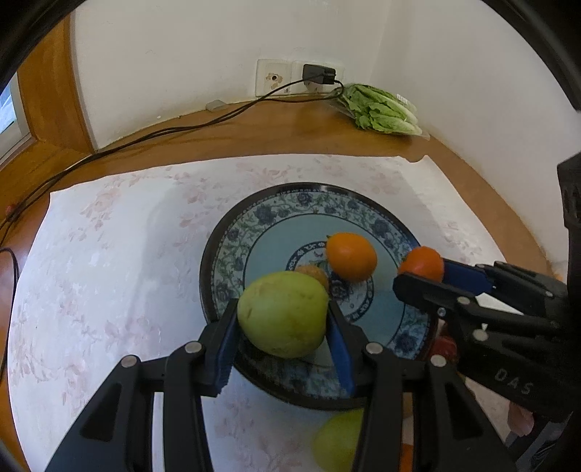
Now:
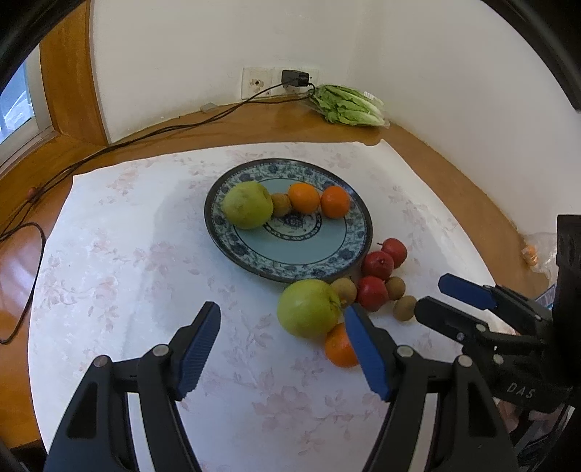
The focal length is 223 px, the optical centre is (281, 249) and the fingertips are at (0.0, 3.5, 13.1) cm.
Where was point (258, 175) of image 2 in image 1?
[283, 208]
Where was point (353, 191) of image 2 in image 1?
[406, 230]
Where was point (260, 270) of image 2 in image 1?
[289, 387]
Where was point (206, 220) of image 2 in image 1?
[202, 288]
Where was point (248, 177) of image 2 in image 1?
[268, 212]
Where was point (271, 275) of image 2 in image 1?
[305, 394]
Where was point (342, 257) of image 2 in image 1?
[400, 347]
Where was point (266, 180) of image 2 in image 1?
[295, 217]
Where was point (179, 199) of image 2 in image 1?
[168, 242]
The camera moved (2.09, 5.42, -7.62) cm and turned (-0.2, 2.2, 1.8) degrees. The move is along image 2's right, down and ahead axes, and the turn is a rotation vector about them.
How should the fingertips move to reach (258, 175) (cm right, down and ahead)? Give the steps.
Match in image 1: (283, 208)
Lens distortion: too large to triangulate
Depth ≈ 25.8 cm
Right of the camera ≈ -2.7 cm
Down from the camera ≈ -8.9 cm
Offset = (right, down, depth) - fingertips = (-2.7, -8.9, 25.8) - (0.0, 3.5, 13.1) = (-2.7, -12.4, 12.7) cm
Between the fingers? no
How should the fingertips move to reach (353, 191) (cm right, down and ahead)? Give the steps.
Match in image 1: (406, 230)
Lens distortion: too large to triangulate
Depth ≈ 25.2 cm
Right of the camera ≈ 8.7 cm
Down from the camera ≈ -7.0 cm
Offset = (right, down, depth) - fingertips = (8.7, -7.0, 25.2) - (0.0, 3.5, 13.1) = (8.7, -10.5, 12.1) cm
Between the fingers? no
